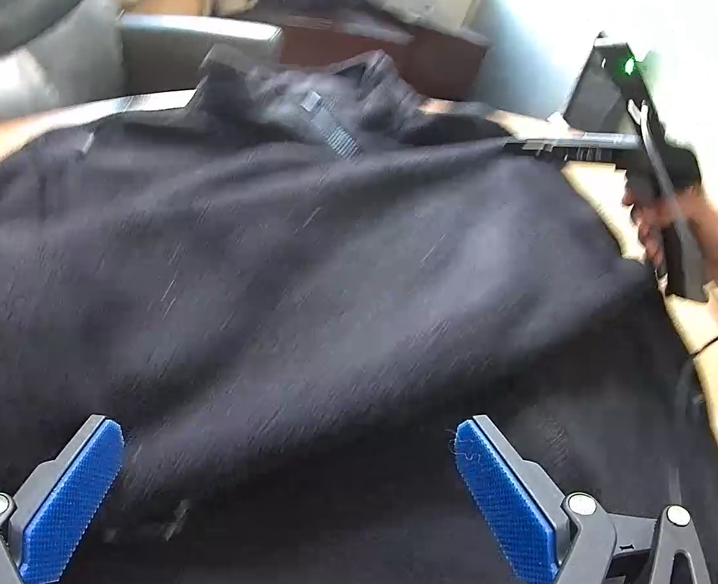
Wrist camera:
1. depth from camera for pixel (x=25, y=243)
[cm] Roughly is fine. Just the number.
12
2. the depth at the fleece located at (x=244, y=278) (cm)? Roughly is fine. Just the number.
16
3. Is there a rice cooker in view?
No
